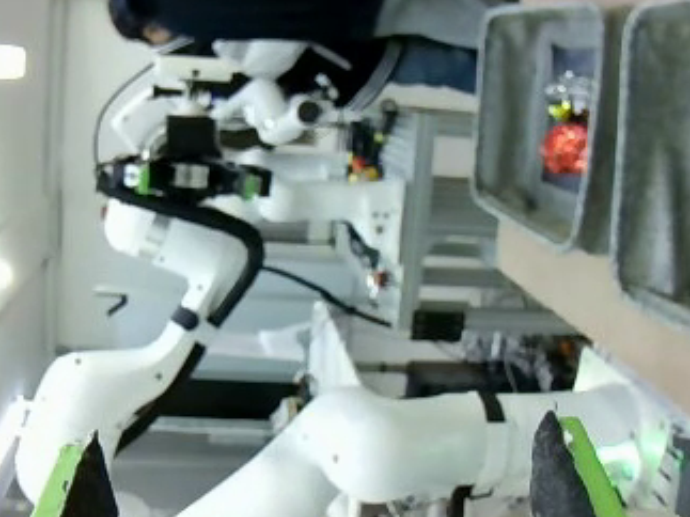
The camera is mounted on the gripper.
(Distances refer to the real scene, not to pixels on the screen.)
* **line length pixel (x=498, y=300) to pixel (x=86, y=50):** 4.5 m.
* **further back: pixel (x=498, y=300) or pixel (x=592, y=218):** Pixel (x=498, y=300).
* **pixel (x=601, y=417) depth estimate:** 0.9 m.
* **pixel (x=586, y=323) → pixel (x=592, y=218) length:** 0.2 m.
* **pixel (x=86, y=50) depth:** 5.7 m.
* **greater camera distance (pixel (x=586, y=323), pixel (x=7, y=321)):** Pixel (x=7, y=321).
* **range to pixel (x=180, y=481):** 4.8 m.
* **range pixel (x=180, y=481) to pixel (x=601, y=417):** 4.3 m.
